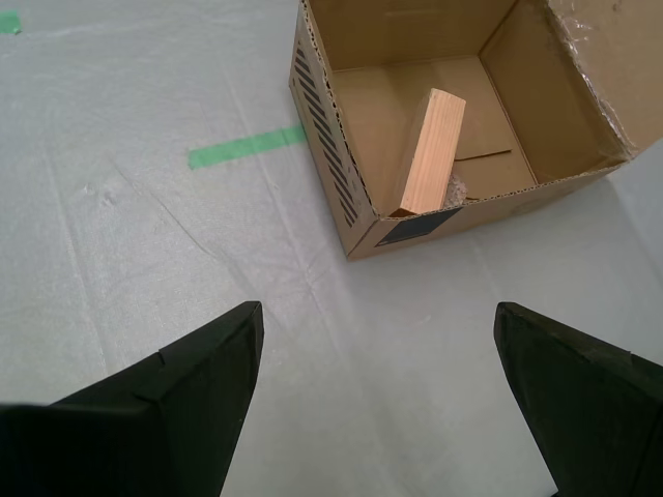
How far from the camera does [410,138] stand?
1.217 ft

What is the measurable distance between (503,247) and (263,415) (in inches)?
10.90

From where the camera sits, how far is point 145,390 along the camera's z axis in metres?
0.060

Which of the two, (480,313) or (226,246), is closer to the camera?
(226,246)

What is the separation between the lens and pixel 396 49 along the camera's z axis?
16.45 inches

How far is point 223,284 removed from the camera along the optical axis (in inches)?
13.55

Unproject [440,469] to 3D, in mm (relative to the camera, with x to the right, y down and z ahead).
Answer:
(85, 182, 337)

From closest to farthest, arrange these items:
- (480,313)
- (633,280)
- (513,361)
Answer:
(513,361) < (480,313) < (633,280)

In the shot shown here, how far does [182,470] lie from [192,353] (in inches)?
0.74

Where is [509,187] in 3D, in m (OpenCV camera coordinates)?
(0.179, -0.068, 0.427)

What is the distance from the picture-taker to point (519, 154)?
44.3cm

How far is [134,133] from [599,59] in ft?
1.360

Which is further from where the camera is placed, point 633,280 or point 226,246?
point 633,280

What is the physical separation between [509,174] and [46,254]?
0.437 meters

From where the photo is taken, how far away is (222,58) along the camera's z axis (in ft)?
1.344

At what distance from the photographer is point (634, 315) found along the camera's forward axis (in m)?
0.416

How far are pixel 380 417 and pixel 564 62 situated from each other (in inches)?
14.04

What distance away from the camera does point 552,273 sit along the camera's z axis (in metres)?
0.412

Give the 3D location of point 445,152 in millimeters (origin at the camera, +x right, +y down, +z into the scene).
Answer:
(92, -86, 349)

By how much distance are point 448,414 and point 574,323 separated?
0.163m

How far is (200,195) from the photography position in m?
0.363

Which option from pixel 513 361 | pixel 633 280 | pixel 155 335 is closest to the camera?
pixel 513 361

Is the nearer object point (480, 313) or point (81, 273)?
point (81, 273)
